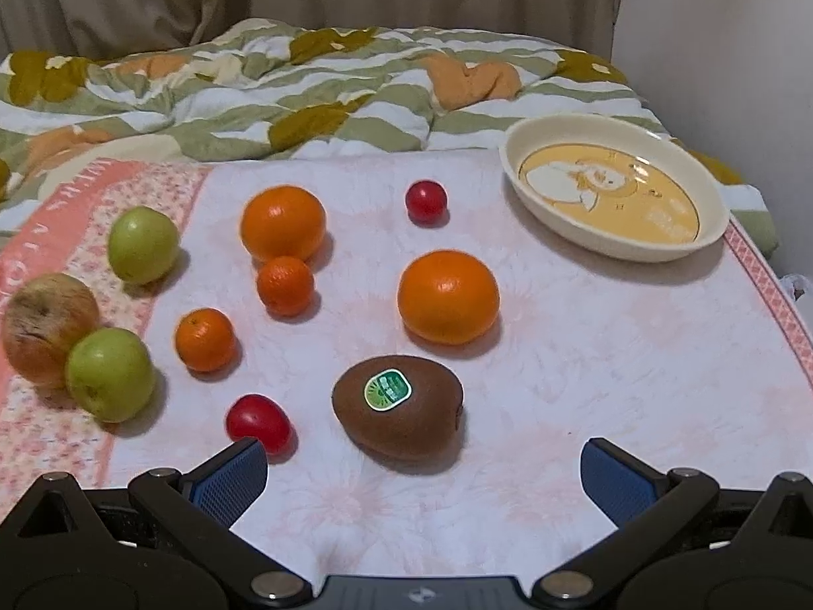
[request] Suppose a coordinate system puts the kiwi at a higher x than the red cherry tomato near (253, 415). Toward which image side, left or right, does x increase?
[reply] right
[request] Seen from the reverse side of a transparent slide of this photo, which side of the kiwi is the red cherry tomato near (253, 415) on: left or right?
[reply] right
